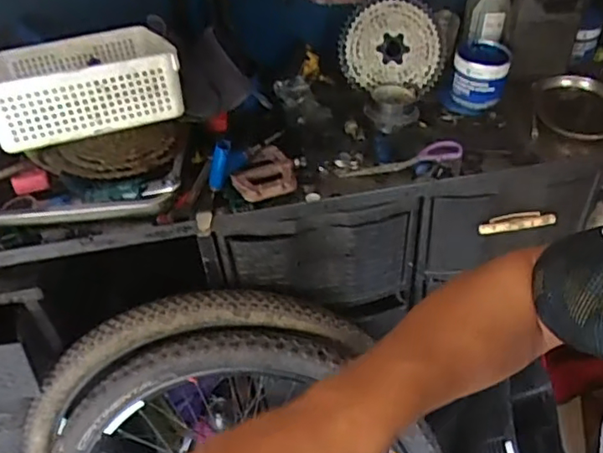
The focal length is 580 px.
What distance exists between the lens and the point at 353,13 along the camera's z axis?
1084mm

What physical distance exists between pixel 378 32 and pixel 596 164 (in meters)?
0.466

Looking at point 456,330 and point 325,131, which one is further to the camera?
point 325,131

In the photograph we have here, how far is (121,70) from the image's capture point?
0.756m

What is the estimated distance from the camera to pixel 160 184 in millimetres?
821

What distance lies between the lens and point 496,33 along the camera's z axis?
1.187m

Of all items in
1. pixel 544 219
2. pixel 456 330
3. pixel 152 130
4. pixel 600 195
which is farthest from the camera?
pixel 600 195

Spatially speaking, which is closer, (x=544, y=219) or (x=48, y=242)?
(x=48, y=242)

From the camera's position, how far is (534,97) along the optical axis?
44.72 inches

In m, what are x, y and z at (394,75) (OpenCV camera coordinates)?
(0.178, -0.286, 1.097)

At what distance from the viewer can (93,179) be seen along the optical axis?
33.58 inches

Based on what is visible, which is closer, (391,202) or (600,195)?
(391,202)

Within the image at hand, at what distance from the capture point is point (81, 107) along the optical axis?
0.758m

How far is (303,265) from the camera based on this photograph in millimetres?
1001

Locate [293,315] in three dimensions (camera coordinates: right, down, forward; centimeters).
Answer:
(-1.2, 14.9, 99.1)

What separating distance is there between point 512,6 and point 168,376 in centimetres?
93.2

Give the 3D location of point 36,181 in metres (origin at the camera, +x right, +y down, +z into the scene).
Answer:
(-0.381, -0.065, 0.880)

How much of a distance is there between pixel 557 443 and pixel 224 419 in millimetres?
746

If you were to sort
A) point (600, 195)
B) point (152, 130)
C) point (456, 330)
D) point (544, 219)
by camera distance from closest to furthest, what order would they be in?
point (456, 330), point (152, 130), point (544, 219), point (600, 195)

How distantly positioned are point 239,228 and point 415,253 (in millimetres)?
333

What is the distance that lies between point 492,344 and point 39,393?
0.847 metres

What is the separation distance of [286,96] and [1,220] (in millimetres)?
543

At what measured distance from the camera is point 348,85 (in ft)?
3.762
